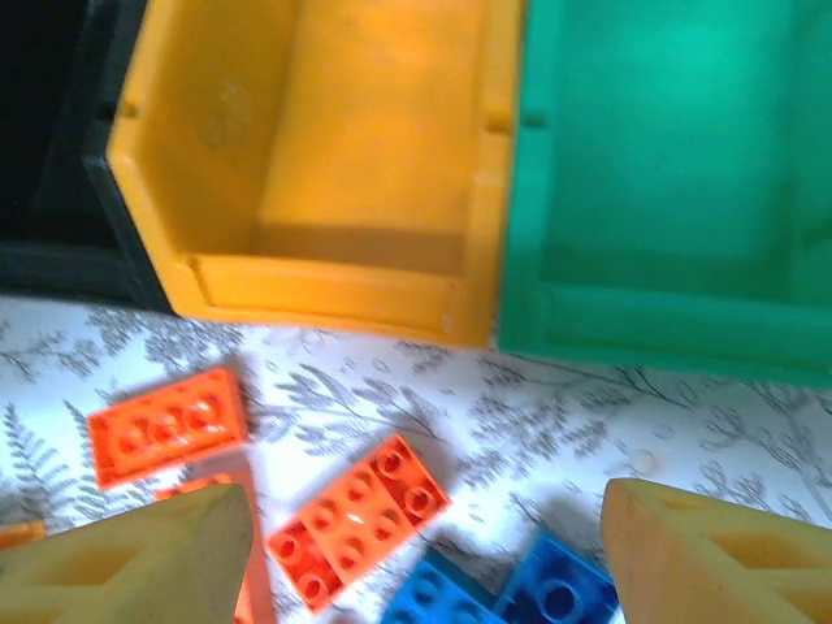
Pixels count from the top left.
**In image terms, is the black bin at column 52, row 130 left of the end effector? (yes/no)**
Yes

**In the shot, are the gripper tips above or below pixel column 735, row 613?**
The gripper tips appear above pixel column 735, row 613 in the shot.

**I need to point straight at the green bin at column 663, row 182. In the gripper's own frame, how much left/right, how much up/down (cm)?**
Shift 9.8 centimeters right and 3.3 centimeters up.

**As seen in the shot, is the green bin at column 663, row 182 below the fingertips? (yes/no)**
No.

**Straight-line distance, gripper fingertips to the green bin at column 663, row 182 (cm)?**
My estimate: 17.1 centimeters.

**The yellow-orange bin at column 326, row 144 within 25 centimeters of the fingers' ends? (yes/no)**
Yes

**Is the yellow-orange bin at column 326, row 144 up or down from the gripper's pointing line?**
Go up.

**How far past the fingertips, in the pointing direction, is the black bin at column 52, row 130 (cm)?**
Still 20.0 centimeters.

